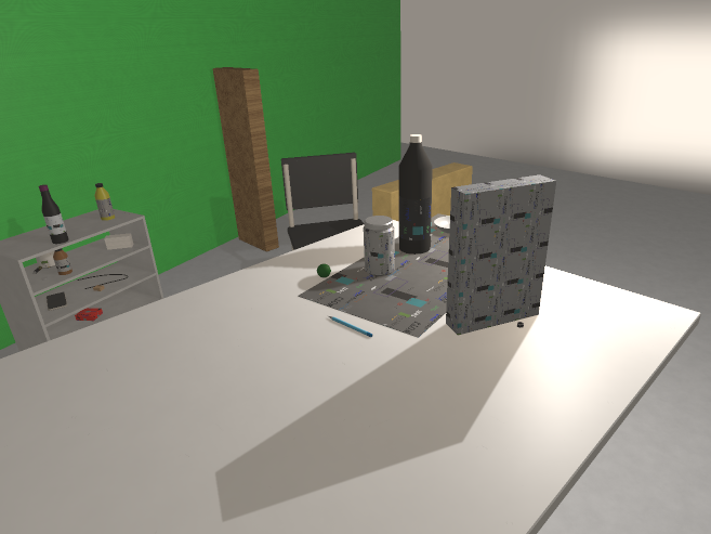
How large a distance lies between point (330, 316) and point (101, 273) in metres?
1.855

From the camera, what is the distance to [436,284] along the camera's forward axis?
1227 millimetres

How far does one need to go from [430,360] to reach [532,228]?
32.5cm

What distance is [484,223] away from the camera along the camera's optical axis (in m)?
0.935

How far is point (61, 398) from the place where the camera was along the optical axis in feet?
2.963

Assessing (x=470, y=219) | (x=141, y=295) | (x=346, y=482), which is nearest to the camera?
(x=346, y=482)

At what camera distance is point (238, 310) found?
115.7cm

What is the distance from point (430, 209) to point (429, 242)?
0.093 metres

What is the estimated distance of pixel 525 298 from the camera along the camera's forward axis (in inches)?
41.15

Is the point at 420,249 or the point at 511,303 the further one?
the point at 420,249

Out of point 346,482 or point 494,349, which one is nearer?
point 346,482

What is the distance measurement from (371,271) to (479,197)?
43.0 cm

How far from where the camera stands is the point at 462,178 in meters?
2.744

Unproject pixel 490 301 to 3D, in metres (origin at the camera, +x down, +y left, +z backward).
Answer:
(0.070, -0.273, -1.016)

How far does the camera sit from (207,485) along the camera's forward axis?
710 mm

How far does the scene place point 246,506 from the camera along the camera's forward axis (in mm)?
675

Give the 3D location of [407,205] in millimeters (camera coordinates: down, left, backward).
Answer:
(-162, -138, -1343)
